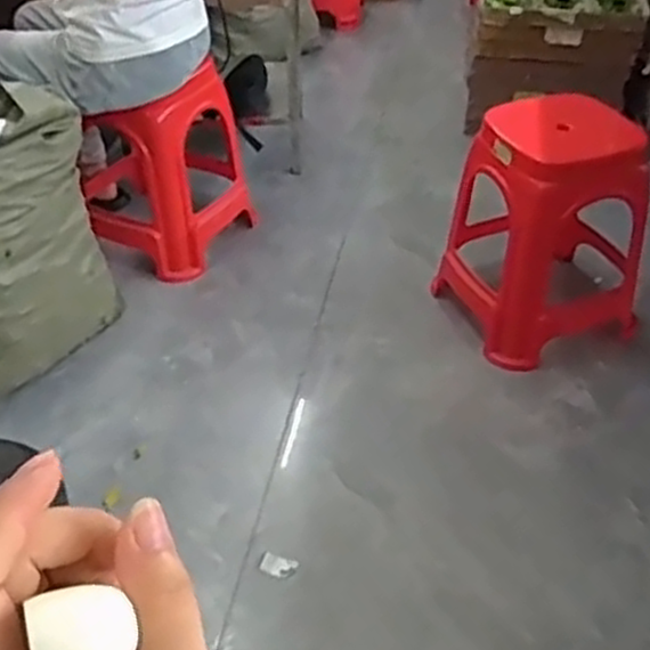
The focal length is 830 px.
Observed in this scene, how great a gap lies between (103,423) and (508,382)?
2.614 feet

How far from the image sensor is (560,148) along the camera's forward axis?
1.55 meters

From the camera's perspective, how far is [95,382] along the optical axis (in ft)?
5.55

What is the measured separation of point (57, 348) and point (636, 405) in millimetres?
1144

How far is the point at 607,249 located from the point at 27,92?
4.026ft

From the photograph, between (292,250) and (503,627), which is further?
(292,250)

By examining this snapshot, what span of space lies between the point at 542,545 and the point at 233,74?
1.57m

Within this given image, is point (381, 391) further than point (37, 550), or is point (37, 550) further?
point (381, 391)

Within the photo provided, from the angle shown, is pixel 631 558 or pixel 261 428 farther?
pixel 261 428

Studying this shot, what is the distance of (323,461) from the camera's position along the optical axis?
151.8 cm

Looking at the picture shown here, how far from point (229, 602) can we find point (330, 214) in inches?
45.64

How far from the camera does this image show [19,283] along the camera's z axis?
4.981ft

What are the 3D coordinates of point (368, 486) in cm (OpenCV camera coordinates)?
(7.8, 28.6, 147.5)

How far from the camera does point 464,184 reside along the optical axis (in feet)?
5.89

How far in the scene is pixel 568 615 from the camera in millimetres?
1293

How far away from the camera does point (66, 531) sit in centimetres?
24.7

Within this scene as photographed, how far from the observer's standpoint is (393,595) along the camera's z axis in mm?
1327

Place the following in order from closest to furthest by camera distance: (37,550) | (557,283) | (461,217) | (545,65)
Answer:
(37,550) < (461,217) < (557,283) < (545,65)

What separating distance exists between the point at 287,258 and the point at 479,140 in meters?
0.59

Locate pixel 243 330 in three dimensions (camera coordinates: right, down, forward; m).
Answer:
(-0.179, 0.011, 1.840)

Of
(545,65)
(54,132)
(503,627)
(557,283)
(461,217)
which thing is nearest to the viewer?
(503,627)

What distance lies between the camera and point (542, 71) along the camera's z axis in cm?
232.3

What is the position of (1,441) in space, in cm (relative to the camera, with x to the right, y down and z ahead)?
(-60.9, 22.0, 157.8)
